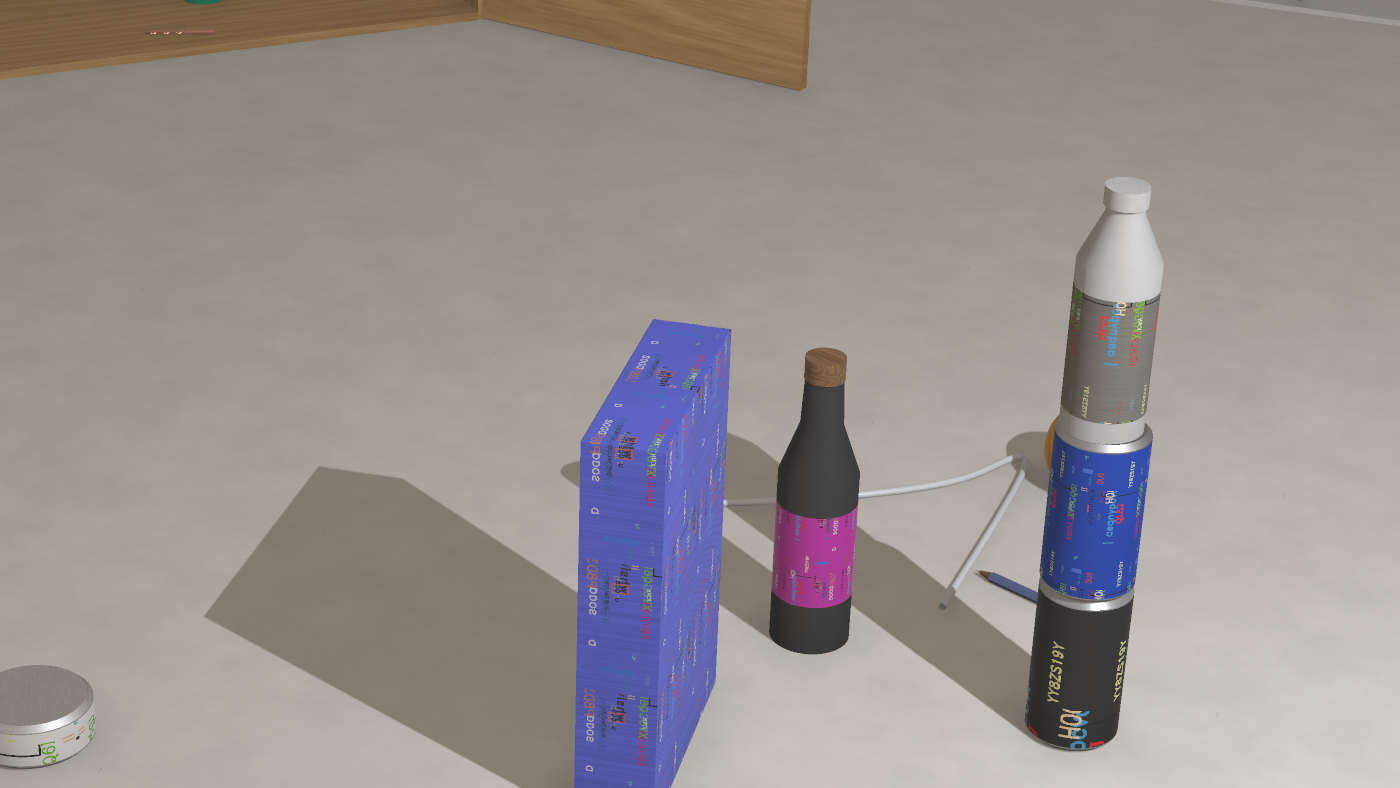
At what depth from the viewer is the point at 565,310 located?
8.484ft

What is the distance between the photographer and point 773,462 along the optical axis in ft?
7.645

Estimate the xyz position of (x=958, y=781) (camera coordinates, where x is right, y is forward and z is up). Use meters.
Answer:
(0.179, 1.919, -0.268)

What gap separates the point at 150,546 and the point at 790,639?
0.512m

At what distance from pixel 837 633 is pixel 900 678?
0.198ft

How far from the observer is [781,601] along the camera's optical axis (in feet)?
6.734

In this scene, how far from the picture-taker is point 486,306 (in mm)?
2587

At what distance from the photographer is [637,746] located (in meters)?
1.829

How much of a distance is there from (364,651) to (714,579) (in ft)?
0.906

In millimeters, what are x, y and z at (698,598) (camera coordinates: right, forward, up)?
(-1, 1907, -140)

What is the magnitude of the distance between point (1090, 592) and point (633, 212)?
40.05 inches

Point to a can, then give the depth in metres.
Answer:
[1094,516], 1.868 metres

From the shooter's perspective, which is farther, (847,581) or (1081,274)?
(847,581)

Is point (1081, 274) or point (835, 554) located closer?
point (1081, 274)

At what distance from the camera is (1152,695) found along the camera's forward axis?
2.027 metres

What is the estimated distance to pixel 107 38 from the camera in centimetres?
317.7

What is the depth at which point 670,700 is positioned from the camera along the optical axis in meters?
1.855

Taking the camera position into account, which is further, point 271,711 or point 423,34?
point 423,34
